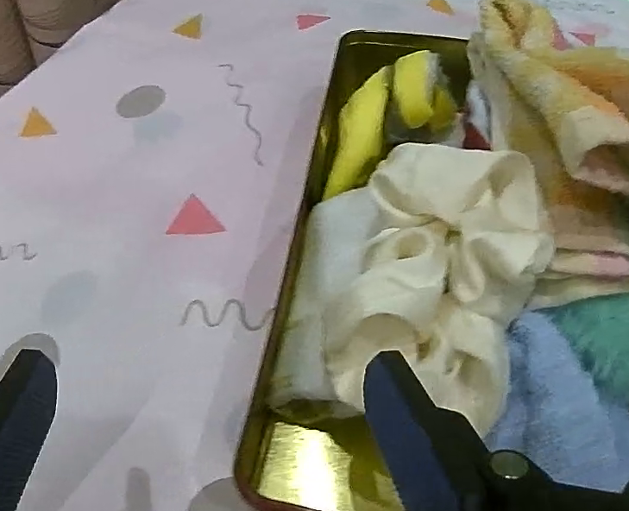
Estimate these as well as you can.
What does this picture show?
A shiny gold tray holding crumpled fabric items in cream, yellow, blue and green sits on a pale sheet patterned with shapes and squiggles, with dark gripper fingers in the foreground.
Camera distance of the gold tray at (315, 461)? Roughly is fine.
0.18 meters
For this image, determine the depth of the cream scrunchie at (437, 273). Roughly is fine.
0.15 meters
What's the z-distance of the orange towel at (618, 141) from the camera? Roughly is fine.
0.12 meters
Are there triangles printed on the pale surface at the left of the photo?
Yes, there are
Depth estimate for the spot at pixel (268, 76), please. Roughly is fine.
0.31 meters
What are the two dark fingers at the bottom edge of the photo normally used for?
Gripping and picking up objects
